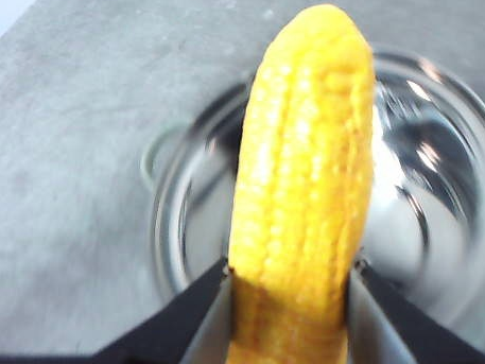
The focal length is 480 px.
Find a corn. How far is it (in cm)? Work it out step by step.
Pixel: (305, 166)
Endpoints: (232, 213), (361, 229)
Span in the image = √((361 - 232)² + (229 - 213)²) = 130 px
Actual span ≈ 3.3 cm
Depth = focal length × actual span / span in the image = 480 × 3.3 / 130 = 12.2 cm
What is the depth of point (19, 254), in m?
0.52
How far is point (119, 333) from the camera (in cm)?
44.5
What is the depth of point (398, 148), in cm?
35.2
